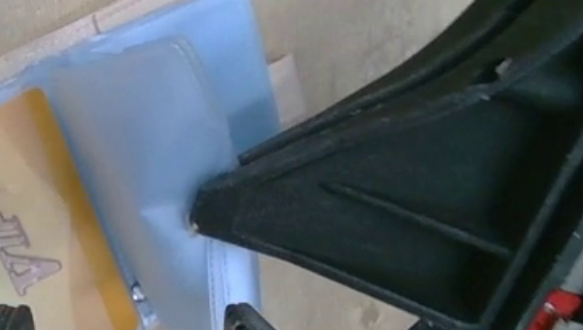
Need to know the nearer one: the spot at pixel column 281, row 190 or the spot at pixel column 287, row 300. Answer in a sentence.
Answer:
That's the spot at pixel column 281, row 190.
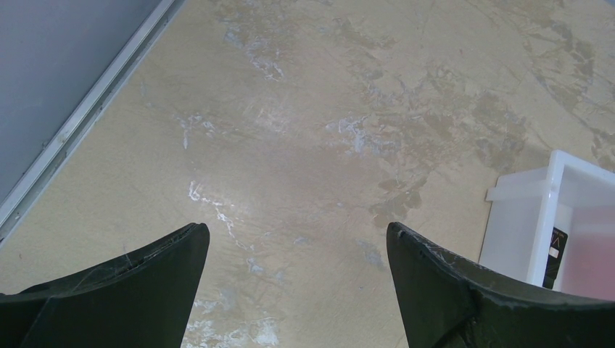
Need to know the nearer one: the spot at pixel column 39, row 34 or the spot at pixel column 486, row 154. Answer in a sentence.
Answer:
That's the spot at pixel column 39, row 34.
